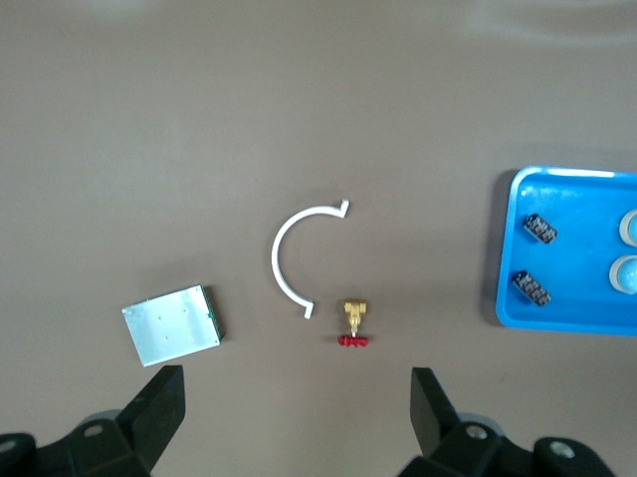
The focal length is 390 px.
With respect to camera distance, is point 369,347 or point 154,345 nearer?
point 154,345

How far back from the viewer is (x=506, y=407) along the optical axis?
2.199ft

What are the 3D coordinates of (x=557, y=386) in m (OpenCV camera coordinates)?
(0.414, 0.252, 0.669)

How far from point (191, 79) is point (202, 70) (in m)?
0.023

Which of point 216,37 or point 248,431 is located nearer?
point 216,37

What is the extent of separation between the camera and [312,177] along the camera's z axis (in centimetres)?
62.1

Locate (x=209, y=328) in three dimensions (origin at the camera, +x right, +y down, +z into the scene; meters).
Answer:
(-0.176, 0.135, 0.603)

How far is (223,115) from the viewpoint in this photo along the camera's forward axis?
1.994ft

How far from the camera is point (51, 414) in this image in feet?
2.124

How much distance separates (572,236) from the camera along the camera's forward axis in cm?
64.1

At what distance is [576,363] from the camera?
2.187 feet

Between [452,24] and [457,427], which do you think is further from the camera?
[452,24]

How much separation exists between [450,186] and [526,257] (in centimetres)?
17.7

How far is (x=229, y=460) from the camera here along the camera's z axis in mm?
666

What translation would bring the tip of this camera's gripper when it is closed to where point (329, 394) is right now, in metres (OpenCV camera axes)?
(0.024, 0.197, 0.494)

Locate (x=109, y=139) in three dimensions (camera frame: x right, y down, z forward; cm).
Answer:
(-33.5, -16.4, 60.6)

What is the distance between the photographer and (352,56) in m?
0.605

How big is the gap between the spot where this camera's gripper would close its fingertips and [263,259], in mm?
477

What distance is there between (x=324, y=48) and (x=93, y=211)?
1.483ft

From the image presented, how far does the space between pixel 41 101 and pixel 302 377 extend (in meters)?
0.607

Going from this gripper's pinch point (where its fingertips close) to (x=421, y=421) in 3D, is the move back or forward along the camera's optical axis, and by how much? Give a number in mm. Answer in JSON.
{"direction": "back", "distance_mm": 28}

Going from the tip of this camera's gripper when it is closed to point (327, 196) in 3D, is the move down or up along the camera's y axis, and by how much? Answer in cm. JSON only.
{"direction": "up", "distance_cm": 13.7}

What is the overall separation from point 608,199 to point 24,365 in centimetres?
101.1

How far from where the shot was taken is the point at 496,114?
619 millimetres

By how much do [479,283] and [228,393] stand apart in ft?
1.518
